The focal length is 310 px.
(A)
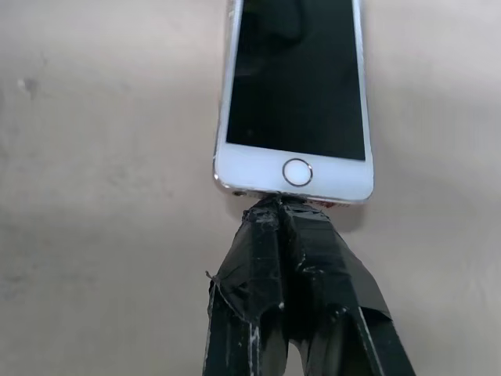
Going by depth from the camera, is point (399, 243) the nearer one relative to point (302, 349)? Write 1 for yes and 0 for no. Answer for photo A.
0

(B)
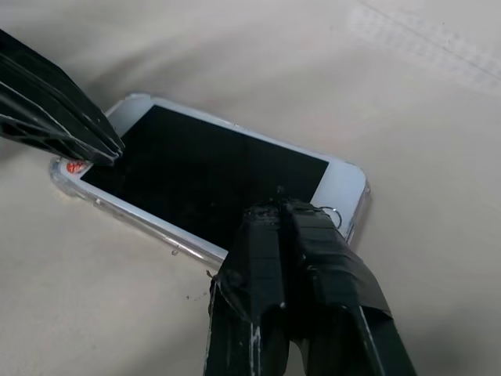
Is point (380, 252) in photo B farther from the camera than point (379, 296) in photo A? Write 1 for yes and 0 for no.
1

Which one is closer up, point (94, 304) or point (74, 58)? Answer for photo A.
point (94, 304)

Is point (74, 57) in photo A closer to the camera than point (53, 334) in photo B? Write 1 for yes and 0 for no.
0

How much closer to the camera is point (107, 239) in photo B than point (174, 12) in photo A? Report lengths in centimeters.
2.5

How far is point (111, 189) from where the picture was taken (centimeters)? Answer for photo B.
11.4

